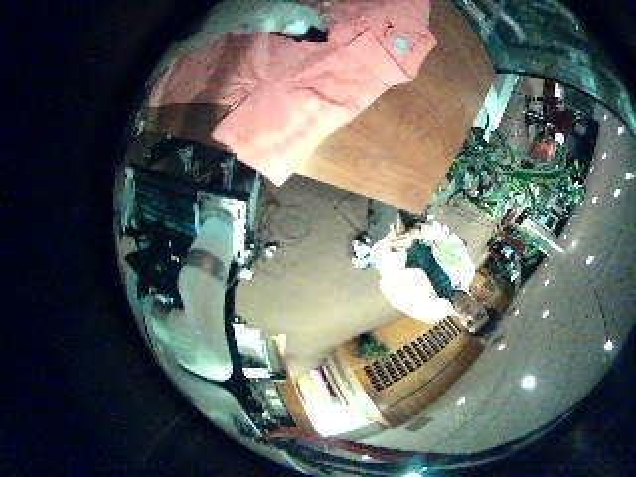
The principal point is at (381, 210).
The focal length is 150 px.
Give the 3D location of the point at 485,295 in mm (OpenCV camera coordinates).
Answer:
(4283, 3495, 4778)

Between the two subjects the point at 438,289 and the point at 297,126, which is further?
the point at 438,289

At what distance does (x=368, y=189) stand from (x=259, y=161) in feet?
0.74

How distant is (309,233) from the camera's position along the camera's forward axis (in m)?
1.16

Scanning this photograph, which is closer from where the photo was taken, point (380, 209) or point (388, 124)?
point (388, 124)

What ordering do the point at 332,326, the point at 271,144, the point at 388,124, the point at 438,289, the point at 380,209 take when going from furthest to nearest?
1. the point at 332,326
2. the point at 438,289
3. the point at 380,209
4. the point at 388,124
5. the point at 271,144

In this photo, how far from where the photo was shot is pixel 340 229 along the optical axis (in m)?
1.29

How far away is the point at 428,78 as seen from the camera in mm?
256

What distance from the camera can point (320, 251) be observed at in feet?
4.30

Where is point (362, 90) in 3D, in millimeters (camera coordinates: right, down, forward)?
(-34, -214, 221)

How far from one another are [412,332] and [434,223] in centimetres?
466.0

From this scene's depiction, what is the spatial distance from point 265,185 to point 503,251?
20.977 feet

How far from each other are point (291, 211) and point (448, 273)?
1115mm

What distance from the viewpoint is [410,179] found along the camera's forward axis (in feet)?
1.26

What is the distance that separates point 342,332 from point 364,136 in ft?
12.79

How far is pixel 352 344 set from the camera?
302.9cm

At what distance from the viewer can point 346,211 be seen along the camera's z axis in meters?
1.23

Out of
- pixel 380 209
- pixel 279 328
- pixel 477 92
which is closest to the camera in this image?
pixel 477 92

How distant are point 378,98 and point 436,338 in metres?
6.13

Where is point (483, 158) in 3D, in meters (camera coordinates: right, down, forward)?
(0.504, -0.256, 0.620)

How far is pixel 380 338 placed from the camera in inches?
134.14

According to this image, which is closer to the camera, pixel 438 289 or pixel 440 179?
pixel 440 179

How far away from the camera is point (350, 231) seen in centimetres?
135.9
